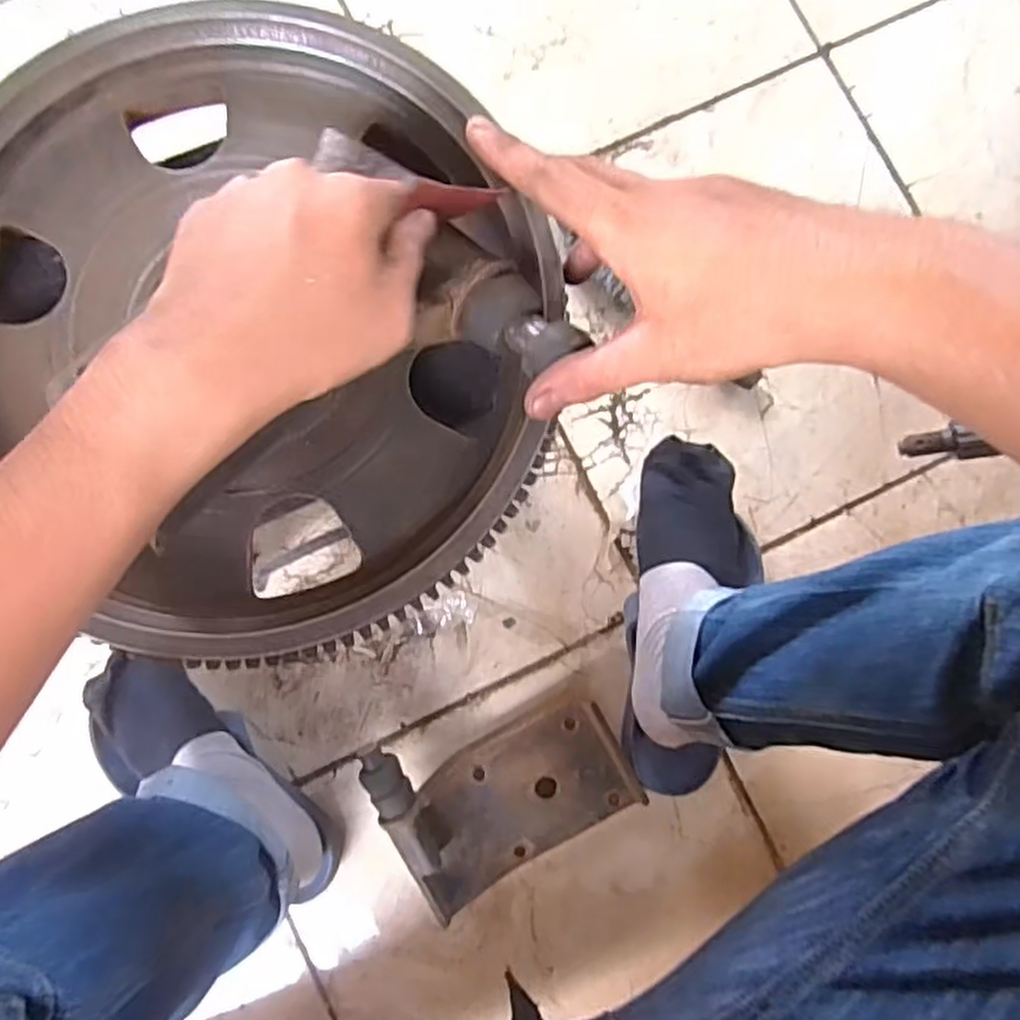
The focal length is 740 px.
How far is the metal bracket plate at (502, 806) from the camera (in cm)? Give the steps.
Edges: (394, 848), (607, 722)
Physical size ≈ 21.0 cm
Size in the image = √((607 − 394)² + (848 − 722)²) = 247 px
Distance = focal length × physical size / size in the image = 740 × 21.0 / 247 = 62.9 cm
